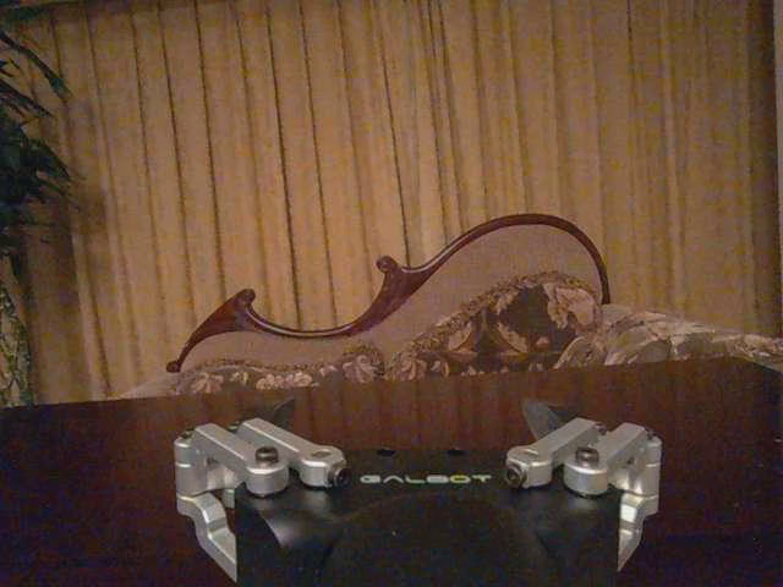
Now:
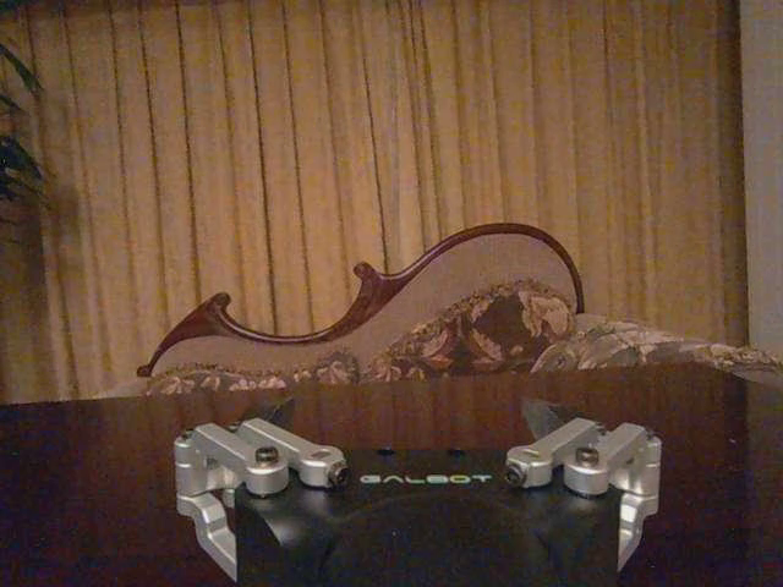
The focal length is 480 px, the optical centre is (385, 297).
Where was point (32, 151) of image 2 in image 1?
[61, 153]
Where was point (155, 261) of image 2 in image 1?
[181, 258]
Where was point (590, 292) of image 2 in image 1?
[616, 283]
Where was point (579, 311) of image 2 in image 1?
[605, 301]
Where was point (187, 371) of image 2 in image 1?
[216, 366]
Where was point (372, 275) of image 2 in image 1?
[395, 269]
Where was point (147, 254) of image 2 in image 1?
[172, 252]
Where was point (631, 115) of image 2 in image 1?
[657, 99]
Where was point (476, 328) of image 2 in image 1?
[501, 320]
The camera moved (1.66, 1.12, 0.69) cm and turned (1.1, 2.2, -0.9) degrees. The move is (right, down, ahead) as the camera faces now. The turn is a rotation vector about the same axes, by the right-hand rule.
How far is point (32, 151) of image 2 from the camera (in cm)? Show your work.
In image 1: (61, 153)
Lens distortion: small
With the camera's turn undone = (61, 153) rotated by (-1.1, -2.2, 0.9) degrees = (38, 154)
Shift in x = 38 - 32 = 6 px, too small to triangulate
Depth by eye: about 232.2 cm
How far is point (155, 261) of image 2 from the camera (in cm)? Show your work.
In image 1: (181, 258)
Lens distortion: small
With the camera's turn undone = (181, 258) rotated by (-1.1, -2.2, 0.9) degrees = (160, 263)
Shift in x = 160 - 155 = 5 px, too small to triangulate
Depth by eye: about 236.3 cm
